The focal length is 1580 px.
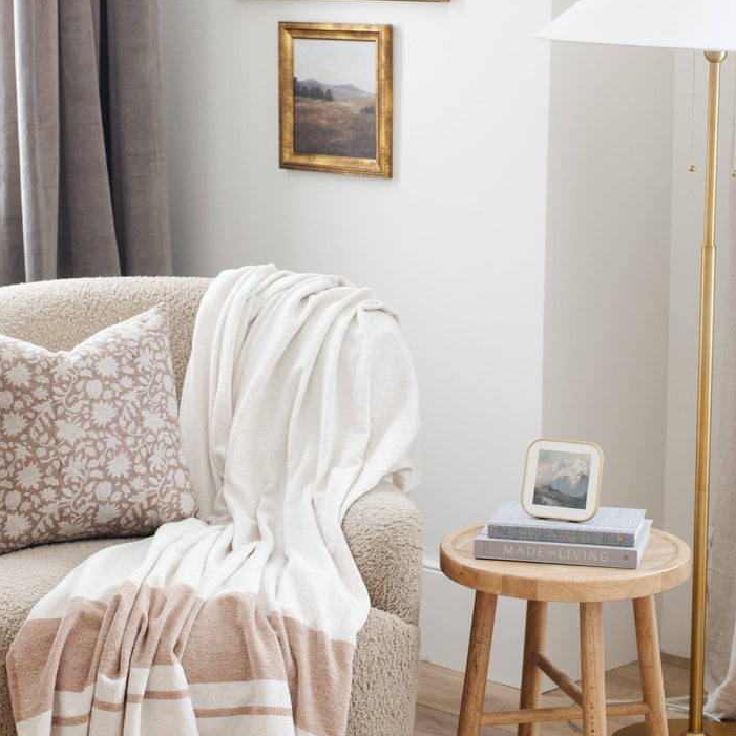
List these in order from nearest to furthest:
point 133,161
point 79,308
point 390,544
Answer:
point 390,544, point 79,308, point 133,161

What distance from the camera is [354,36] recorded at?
335 cm

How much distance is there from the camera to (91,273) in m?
3.51

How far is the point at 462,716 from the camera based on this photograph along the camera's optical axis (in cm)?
252

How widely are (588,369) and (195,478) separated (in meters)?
0.87

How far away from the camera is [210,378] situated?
9.30 feet

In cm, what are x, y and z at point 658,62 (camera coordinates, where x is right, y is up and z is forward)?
(59, 62, 324)

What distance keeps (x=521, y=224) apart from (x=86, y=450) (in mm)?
1014

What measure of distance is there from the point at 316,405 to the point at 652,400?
0.91m

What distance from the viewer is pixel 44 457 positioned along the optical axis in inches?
102

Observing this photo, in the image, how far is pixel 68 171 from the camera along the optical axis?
3.51m

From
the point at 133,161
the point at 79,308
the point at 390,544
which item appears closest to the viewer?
the point at 390,544

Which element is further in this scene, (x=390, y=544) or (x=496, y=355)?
(x=496, y=355)

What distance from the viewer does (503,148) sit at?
10.3 ft

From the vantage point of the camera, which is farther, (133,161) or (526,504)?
(133,161)

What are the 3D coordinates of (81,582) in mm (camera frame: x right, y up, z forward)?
(-434, -324, 2379)

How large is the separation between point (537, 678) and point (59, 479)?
2.89 feet

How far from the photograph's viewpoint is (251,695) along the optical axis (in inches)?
89.6

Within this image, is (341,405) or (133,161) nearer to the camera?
(341,405)

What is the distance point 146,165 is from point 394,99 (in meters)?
0.63

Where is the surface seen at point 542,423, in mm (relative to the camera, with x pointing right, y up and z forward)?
(345, -110, 3128)

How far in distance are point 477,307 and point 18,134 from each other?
108 centimetres

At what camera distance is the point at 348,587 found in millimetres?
2427
